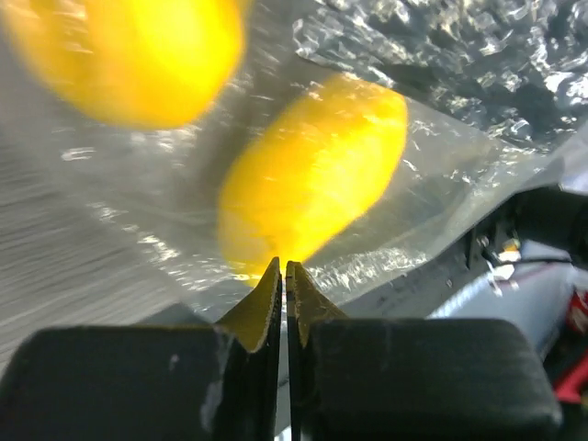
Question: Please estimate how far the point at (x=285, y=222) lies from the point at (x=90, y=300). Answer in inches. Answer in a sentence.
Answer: A string stretched from the point at (x=285, y=222) to the point at (x=90, y=300) would measure 3.8 inches.

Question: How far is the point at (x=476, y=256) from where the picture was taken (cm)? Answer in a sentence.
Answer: The point at (x=476, y=256) appears at a camera distance of 37.9 centimeters.

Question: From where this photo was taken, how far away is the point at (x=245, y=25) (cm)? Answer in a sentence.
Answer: Along the camera's viewing axis, the point at (x=245, y=25) is 16.8 centimeters out.

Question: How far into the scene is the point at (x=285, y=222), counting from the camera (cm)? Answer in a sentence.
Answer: The point at (x=285, y=222) appears at a camera distance of 15.6 centimeters.

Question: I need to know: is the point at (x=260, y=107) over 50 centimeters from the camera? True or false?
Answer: false

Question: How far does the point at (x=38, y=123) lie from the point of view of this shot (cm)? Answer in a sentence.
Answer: In camera coordinates, the point at (x=38, y=123) has a depth of 13.2 centimeters.

